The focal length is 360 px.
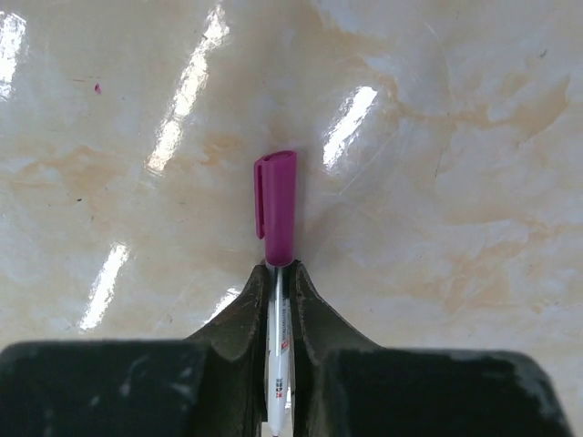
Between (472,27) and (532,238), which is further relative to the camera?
(532,238)

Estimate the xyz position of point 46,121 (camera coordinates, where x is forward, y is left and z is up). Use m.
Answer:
(0.116, 0.081, 0.033)

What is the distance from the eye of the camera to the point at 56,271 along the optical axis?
0.15 m

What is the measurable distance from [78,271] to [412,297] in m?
0.15

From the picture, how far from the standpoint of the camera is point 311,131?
0.402ft

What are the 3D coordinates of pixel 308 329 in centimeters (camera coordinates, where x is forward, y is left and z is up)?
(8.1, -0.4, -2.4)

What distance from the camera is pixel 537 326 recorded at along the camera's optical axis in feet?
0.58

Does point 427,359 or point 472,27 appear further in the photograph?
point 472,27

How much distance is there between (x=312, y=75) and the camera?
11.3cm

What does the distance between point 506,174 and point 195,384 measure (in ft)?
0.46

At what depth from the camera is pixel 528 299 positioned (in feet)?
0.55

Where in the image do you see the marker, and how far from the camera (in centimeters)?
(275,205), 12.6 centimeters

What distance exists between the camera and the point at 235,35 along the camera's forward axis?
0.349ft

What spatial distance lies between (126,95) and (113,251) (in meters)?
0.06

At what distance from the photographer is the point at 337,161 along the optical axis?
0.13 meters

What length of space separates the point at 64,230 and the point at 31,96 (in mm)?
50

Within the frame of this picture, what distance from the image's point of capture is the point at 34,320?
15.9 centimetres

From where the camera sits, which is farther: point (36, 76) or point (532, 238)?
point (532, 238)
